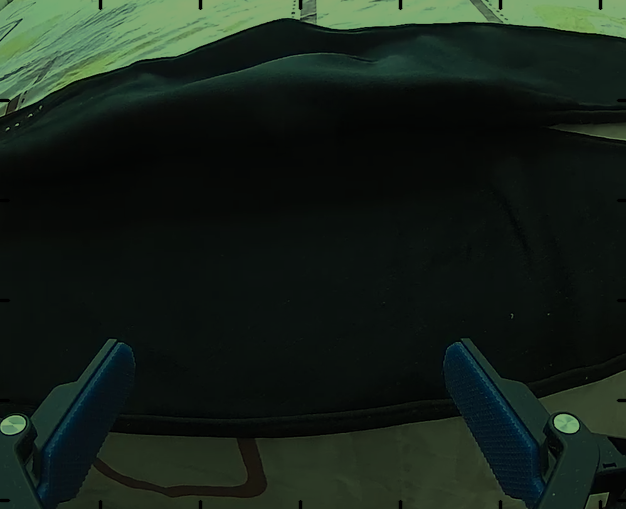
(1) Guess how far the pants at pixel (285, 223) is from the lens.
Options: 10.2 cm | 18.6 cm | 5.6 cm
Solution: 18.6 cm
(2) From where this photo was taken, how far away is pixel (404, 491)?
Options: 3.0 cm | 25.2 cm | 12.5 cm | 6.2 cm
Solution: 12.5 cm
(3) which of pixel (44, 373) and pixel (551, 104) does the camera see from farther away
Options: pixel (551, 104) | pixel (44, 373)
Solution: pixel (551, 104)
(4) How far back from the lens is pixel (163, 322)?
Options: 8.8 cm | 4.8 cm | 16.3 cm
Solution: 16.3 cm
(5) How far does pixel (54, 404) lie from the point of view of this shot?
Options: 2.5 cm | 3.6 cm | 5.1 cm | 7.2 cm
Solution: 7.2 cm
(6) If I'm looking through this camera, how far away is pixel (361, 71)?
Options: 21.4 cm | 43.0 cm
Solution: 21.4 cm
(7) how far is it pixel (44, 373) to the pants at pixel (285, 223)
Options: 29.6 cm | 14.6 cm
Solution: 14.6 cm
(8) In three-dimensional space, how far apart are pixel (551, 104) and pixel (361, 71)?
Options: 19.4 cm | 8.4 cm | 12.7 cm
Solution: 12.7 cm
